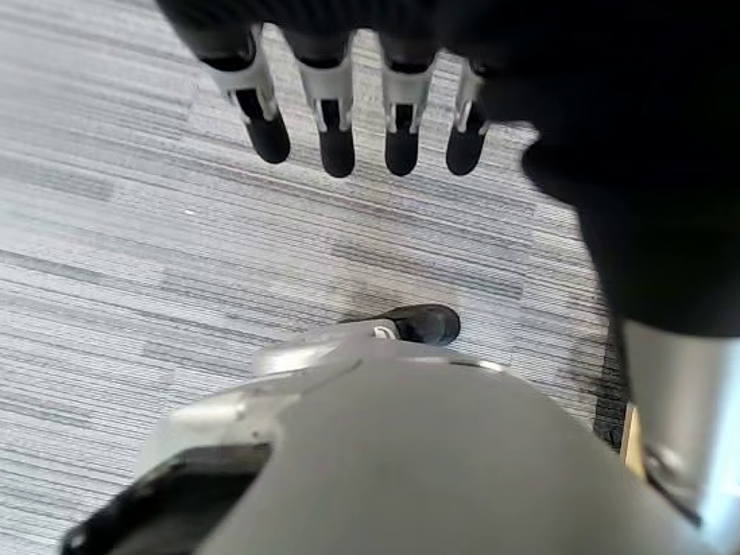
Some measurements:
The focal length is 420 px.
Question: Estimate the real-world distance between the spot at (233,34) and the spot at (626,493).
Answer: Roughly 11.9 cm in a straight line.

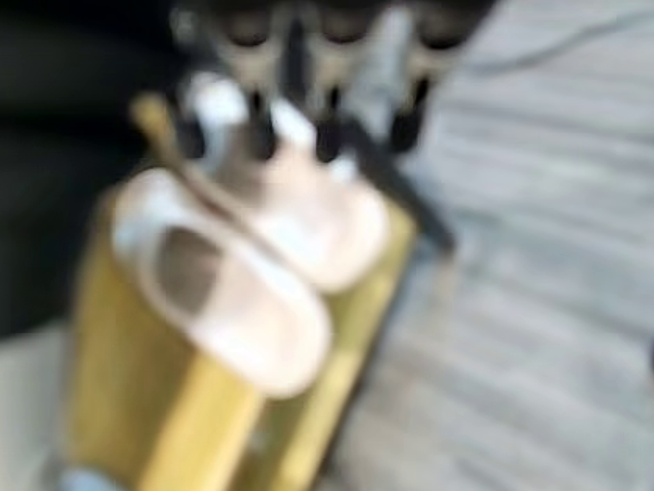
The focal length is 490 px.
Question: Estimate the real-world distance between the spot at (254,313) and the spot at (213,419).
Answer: Roughly 10.7 cm in a straight line.

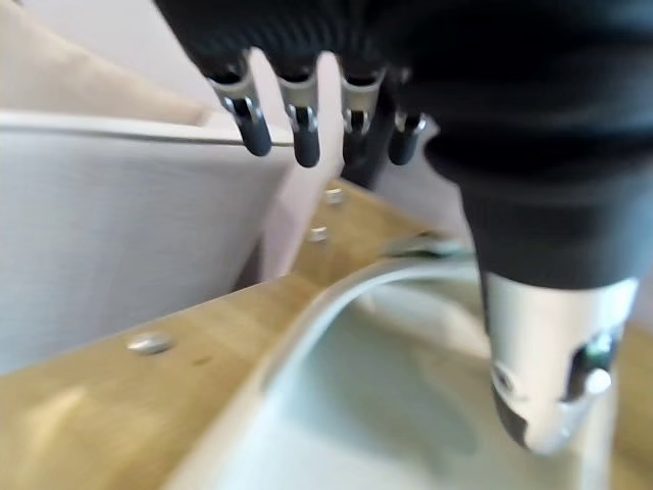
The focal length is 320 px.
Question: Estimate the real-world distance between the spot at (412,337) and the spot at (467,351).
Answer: Roughly 3.5 cm in a straight line.

